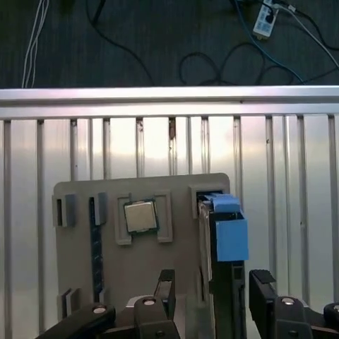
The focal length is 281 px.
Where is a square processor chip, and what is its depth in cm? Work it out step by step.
Position in the image: (140, 217)
Opposite edges: (139, 201), (143, 232)
Span in pixels = √((143 - 139)² + (232 - 201)²) = 31 px
Real span ≈ 3.4 cm
Depth = focal length · real span / span in pixels = 281 · 3.4 / 31 = 30.8 cm
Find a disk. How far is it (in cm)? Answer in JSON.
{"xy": [226, 244], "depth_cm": 18.0}
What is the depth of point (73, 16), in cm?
118.6
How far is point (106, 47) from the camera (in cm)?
118.7
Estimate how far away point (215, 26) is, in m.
1.204
